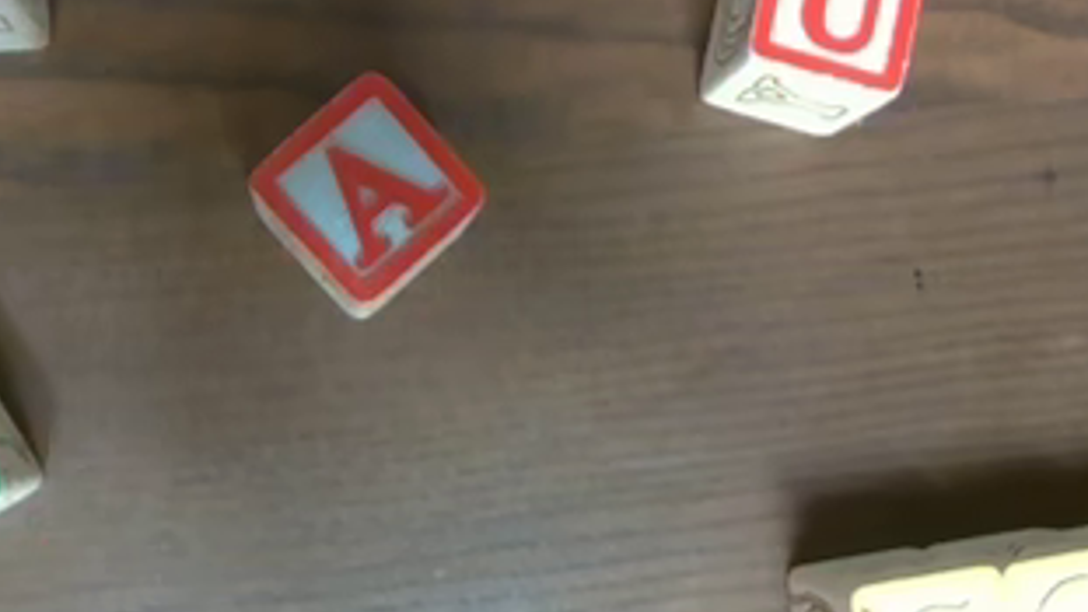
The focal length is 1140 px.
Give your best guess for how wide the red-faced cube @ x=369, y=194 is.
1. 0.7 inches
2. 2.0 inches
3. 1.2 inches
3
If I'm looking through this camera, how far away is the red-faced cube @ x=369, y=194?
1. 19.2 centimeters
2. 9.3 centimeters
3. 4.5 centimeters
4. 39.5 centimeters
1
